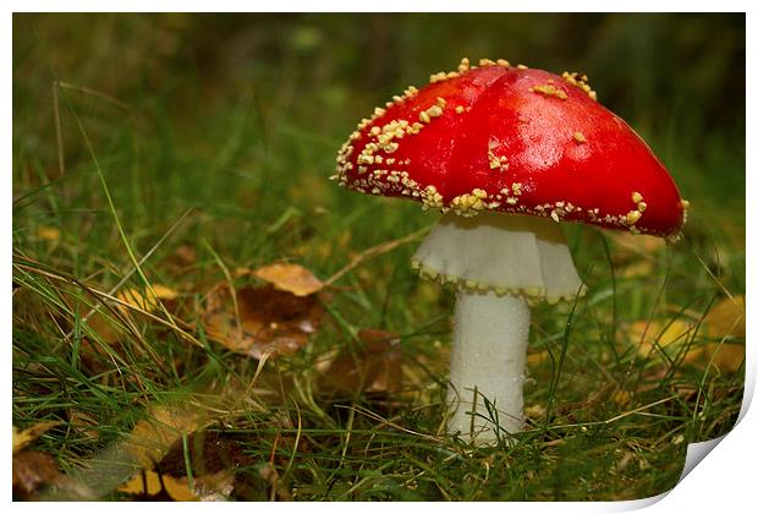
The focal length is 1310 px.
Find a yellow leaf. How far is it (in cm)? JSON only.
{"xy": [290, 278], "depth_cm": 51.5}
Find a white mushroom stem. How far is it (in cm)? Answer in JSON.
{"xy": [494, 309], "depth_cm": 45.8}
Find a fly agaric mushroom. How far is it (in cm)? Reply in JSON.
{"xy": [505, 206], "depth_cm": 40.1}
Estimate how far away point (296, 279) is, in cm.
51.5
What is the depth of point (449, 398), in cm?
46.9
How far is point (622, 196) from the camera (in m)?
0.41
